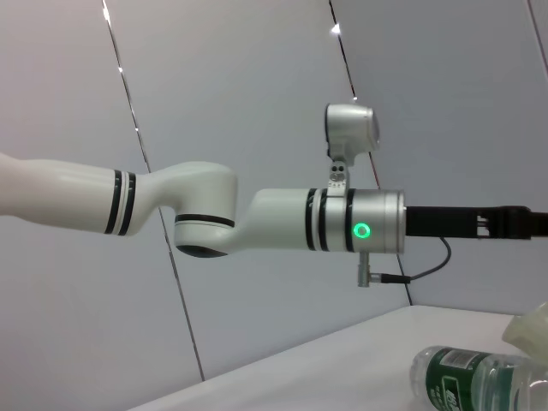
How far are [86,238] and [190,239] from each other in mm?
357

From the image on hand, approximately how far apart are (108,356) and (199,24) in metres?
0.558

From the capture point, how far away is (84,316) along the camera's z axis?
2.576 feet

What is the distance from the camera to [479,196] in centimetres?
74.2

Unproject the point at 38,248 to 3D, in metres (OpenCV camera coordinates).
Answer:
(-0.355, 0.062, 0.772)

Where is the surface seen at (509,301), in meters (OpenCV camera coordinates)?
(0.325, 0.135, 0.741)

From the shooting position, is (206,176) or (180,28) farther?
(180,28)

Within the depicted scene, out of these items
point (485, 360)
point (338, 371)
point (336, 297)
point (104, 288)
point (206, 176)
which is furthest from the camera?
point (336, 297)

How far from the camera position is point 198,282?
846 millimetres

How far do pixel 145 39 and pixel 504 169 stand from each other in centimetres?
58.4

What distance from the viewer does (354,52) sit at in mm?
933

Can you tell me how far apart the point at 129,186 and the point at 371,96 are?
557 mm

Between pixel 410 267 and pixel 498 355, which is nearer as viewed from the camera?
pixel 498 355

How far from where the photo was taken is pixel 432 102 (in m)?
0.781

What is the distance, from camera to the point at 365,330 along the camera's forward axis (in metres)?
0.869

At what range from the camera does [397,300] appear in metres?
0.958

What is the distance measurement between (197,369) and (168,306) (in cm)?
11.1

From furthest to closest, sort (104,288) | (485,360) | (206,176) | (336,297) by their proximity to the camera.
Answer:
(336,297)
(104,288)
(206,176)
(485,360)

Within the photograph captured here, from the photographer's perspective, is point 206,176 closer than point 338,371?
Yes

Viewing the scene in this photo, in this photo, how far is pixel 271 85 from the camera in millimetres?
915

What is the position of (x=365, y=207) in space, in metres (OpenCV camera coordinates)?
(0.075, 0.001, 0.456)

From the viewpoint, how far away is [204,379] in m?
0.835

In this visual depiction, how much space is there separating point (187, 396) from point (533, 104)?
24.10 inches
